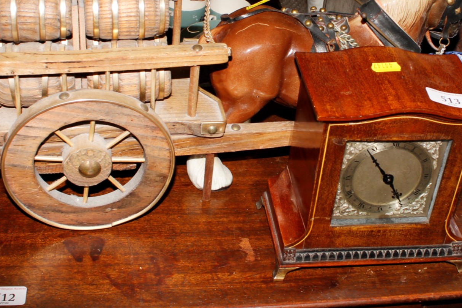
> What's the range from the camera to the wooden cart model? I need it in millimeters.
Around 760 mm
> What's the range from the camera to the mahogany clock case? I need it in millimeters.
Around 777 mm
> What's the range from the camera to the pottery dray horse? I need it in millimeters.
Around 946 mm
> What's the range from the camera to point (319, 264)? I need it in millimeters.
Around 850 mm
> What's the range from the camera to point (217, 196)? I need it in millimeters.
Around 941 mm
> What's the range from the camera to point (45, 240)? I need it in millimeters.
Around 859 mm
